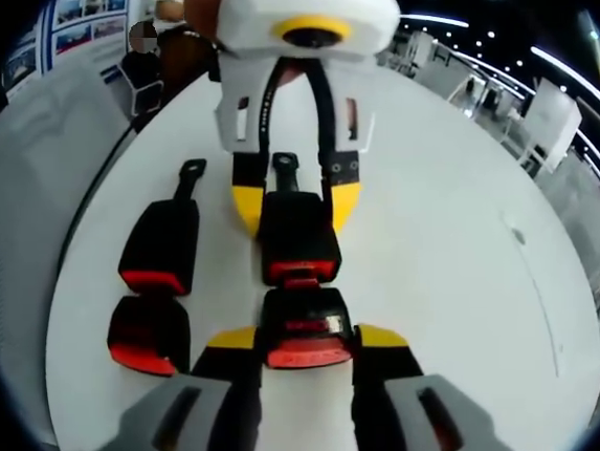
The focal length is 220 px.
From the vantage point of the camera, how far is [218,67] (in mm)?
95

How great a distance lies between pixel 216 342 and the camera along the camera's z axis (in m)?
0.083

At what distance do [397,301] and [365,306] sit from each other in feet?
0.093

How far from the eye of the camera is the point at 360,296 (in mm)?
154

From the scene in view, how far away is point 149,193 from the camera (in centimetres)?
19.0

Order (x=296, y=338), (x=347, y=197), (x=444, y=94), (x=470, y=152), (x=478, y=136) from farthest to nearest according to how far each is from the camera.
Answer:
(x=444, y=94) → (x=478, y=136) → (x=470, y=152) → (x=347, y=197) → (x=296, y=338)

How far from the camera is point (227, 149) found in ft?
0.401

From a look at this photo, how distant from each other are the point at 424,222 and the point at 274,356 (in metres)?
0.201

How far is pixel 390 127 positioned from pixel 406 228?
26.6 centimetres

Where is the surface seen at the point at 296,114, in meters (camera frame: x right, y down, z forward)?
(-0.005, -0.187, 0.342)

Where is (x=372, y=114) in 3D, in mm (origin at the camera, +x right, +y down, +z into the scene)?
(46, -71, 124)

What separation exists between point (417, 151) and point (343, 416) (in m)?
0.379

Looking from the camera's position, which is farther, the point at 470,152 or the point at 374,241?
the point at 470,152

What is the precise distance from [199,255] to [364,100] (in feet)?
0.521

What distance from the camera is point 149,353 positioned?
81 millimetres

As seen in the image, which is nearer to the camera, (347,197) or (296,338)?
(296,338)

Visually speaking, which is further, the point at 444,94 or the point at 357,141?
the point at 444,94

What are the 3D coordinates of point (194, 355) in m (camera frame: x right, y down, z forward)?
(-0.067, 0.081, 0.111)

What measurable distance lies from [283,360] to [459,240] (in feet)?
0.738

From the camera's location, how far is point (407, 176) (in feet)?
0.877

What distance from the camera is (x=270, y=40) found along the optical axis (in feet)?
0.240

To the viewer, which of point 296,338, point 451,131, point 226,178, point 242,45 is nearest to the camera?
point 242,45

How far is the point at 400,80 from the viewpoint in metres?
0.953
